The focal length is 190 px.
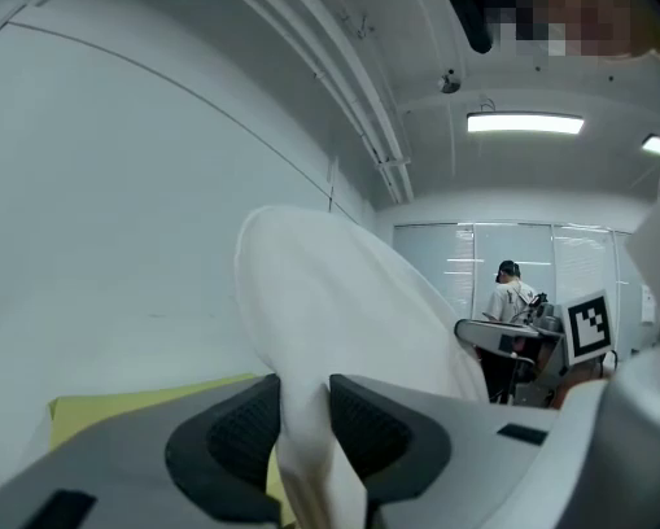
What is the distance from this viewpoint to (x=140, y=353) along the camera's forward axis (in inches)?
20.39

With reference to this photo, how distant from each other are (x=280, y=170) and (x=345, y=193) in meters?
1.015

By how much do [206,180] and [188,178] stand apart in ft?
0.299

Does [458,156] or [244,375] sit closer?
[244,375]

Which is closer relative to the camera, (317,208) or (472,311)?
(317,208)

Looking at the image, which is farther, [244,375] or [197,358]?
[244,375]

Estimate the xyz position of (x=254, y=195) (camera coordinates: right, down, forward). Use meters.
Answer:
(-0.425, -0.408, 1.049)

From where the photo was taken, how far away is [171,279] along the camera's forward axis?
0.663m

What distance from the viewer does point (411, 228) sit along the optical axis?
2.705 meters

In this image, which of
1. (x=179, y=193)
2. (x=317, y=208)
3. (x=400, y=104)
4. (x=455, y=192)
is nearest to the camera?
(x=179, y=193)

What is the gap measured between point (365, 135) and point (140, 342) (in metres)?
2.119

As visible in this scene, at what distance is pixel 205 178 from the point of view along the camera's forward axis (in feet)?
2.563

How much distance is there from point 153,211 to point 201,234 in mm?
234

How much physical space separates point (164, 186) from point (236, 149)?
465 millimetres

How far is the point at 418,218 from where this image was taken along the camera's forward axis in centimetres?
266.5

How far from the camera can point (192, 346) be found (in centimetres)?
72.2

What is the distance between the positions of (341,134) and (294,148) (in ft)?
3.483

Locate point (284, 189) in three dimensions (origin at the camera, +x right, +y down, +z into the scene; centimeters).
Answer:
(-29.9, -51.1, 126.6)

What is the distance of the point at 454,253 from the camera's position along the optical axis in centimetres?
238.5

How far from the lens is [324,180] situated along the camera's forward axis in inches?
68.00

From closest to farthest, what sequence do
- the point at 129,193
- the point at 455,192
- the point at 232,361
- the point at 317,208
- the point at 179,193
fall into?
the point at 129,193, the point at 179,193, the point at 232,361, the point at 317,208, the point at 455,192

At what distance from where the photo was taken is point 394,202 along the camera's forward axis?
111.46 inches

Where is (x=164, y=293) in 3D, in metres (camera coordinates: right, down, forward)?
(-0.678, 0.114, 0.632)
